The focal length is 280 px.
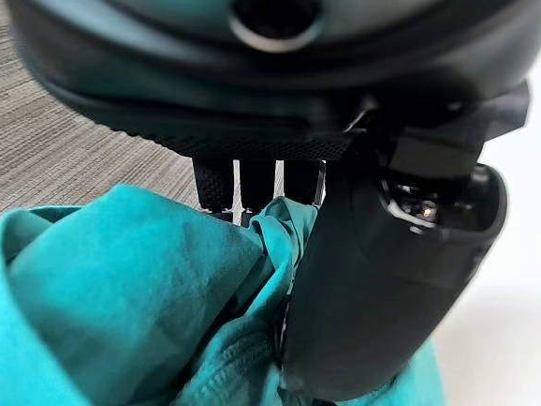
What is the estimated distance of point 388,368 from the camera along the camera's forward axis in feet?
0.233

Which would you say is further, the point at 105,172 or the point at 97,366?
the point at 105,172

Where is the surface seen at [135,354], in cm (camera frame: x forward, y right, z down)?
(6.8, -3.2, 3.6)

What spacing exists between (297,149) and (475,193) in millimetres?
46

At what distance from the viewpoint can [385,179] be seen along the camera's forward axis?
0.058 meters

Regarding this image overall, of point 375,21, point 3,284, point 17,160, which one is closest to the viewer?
point 375,21

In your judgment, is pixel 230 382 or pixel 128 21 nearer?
pixel 128 21

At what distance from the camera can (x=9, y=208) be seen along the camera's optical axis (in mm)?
506

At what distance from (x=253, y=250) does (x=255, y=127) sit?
41 mm

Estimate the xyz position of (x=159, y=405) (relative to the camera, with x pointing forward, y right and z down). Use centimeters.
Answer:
(6.9, -2.8, 5.0)

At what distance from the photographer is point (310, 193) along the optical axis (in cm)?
13.3

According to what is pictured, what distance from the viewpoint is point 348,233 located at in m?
0.061

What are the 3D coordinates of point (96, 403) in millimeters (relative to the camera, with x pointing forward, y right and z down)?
(61, -38, 44)

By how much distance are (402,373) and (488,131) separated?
0.069 meters

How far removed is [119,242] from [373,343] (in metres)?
0.070

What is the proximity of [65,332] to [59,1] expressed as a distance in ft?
0.209

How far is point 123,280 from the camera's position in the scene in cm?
7.3

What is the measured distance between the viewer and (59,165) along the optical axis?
0.590m

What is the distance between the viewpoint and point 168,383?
71mm

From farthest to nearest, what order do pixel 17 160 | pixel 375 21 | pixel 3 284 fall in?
pixel 17 160 > pixel 3 284 > pixel 375 21

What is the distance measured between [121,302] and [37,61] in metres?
0.053

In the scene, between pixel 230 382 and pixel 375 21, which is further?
pixel 230 382

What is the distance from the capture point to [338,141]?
0.080 m
